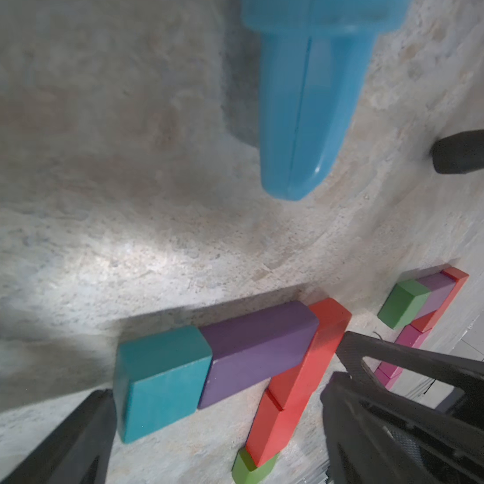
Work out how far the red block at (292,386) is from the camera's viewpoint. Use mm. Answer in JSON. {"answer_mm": 157}
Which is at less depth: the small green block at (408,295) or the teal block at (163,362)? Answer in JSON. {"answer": "teal block"}
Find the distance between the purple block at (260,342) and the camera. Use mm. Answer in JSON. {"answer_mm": 114}
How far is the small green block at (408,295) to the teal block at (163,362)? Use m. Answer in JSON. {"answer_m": 0.189}
